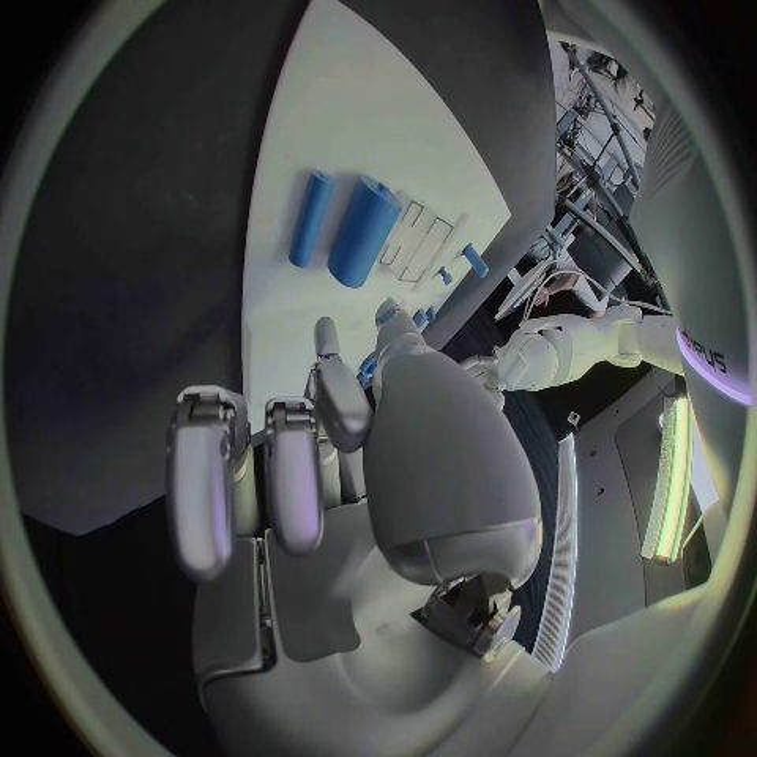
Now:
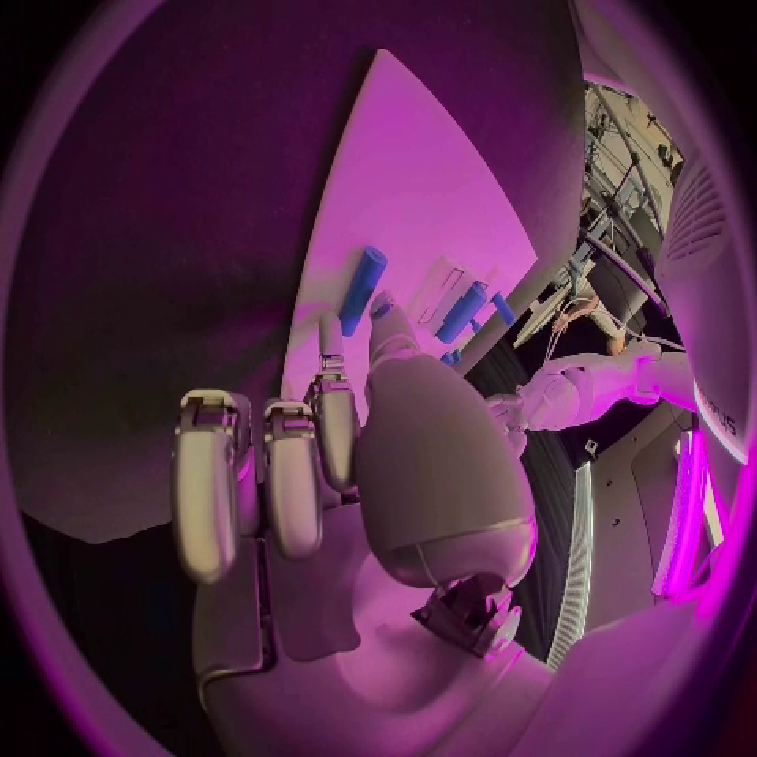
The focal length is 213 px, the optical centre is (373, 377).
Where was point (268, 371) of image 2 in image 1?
[225, 321]
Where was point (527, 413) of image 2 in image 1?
[503, 372]
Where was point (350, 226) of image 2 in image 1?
[296, 157]
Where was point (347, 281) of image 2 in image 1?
[298, 217]
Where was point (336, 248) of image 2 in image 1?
[283, 180]
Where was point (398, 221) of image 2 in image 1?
[347, 153]
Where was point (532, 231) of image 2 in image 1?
[503, 182]
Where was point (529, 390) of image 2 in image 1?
[505, 350]
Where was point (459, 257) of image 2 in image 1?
[422, 199]
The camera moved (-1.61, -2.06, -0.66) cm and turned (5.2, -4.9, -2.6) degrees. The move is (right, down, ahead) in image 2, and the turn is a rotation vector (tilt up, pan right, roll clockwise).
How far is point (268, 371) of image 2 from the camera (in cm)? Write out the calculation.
Same point in image 1: (225, 321)
Lens distortion: too large to triangulate
Depth ≈ 14.7 cm
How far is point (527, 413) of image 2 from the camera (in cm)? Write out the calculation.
Same point in image 1: (503, 372)
Lens distortion: too large to triangulate
Depth ≈ 35.1 cm
